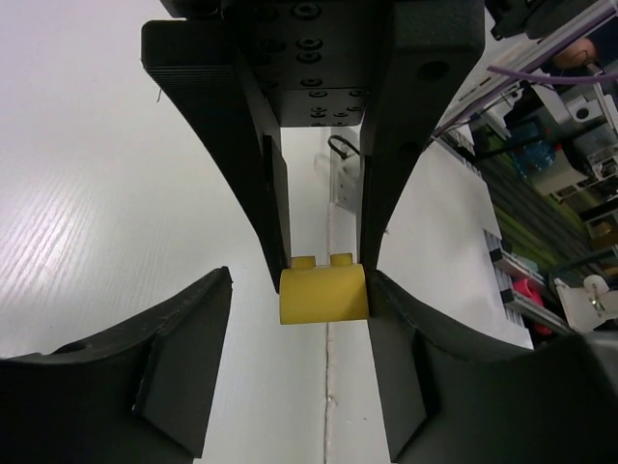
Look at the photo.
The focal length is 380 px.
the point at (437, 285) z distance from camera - 68.6 cm
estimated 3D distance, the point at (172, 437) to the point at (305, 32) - 10.5 cm
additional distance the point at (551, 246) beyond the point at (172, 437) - 391.8 cm
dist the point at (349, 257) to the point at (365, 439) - 36.2 cm
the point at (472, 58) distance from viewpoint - 8.8 cm
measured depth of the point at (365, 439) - 43.2 cm
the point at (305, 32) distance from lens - 9.8 cm
